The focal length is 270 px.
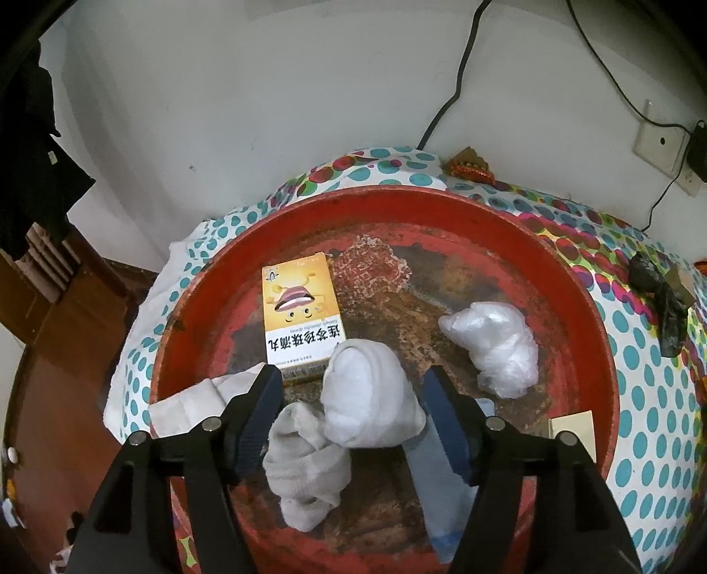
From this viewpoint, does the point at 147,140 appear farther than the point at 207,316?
Yes

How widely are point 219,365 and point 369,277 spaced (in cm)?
14.1

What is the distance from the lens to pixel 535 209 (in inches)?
10.19

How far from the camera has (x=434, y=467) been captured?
11.1 cm

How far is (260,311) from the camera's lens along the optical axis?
0.21 metres

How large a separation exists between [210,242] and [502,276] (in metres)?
0.49

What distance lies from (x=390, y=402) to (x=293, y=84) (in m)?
0.38

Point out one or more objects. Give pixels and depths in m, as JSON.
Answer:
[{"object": "red tray", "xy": [549, 276], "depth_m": 0.181}]

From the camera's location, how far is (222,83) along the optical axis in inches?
10.93

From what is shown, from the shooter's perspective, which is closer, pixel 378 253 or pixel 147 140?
pixel 378 253

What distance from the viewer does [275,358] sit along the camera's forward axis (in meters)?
0.16

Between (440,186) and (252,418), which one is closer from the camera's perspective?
(252,418)

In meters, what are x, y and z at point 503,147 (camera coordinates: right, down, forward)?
(0.190, -0.191, 0.263)

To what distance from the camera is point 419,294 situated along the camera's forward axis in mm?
210

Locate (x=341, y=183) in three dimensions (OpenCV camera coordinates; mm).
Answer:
(-11, -120, 263)

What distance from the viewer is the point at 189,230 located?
0.64 meters

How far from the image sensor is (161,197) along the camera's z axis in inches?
21.59

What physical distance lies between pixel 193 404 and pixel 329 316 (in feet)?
0.33
